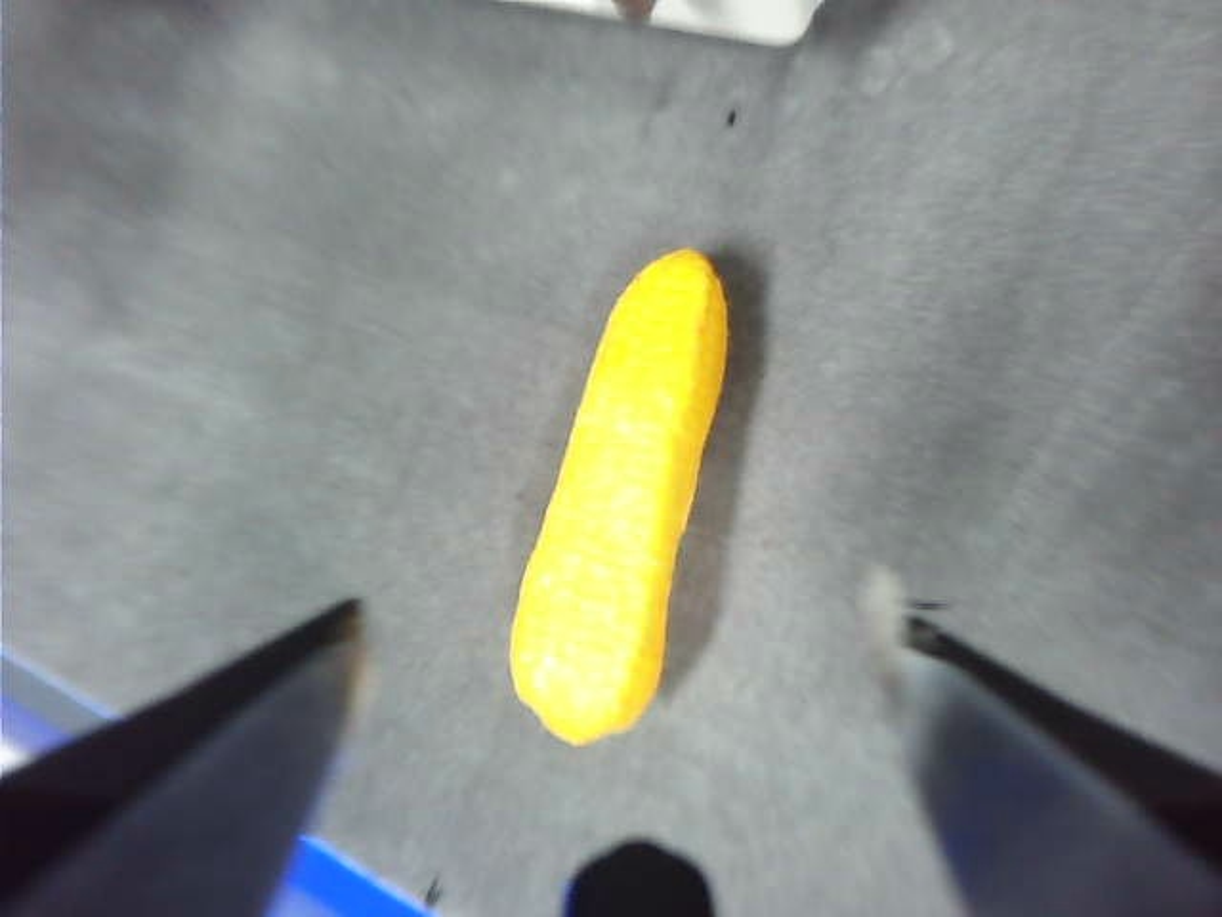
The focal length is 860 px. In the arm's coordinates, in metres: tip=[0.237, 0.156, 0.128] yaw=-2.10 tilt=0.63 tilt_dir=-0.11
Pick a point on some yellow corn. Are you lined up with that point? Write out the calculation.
Yellow corn: pixel (587, 648)
Spot straight below the gripper: (740, 627)
Offset right in the picture ≈ -0.034 m
Offset up in the picture ≈ -0.006 m
Picture right, in the arm's axes = (cos(yaw), sin(yaw)) = (cos(-2.10), sin(-2.10)) = (-0.505, -0.863)
Picture up, in the arm's axes = (-sin(yaw), cos(yaw)) = (0.863, -0.505)
Move = offset right × picture right + offset up × picture up = -0.034 × (-0.505, -0.863) + (-0.006) × (0.863, -0.505) = (0.012, 0.032) m
Target = tip + move = (0.237, 0.156) + (0.012, 0.032) = (0.249, 0.188) m
Length of the move = √(0.012² + 0.032²) = 0.034 m
Lined up (within 0.02 m)? 0.034 ≥ 0.02, so no
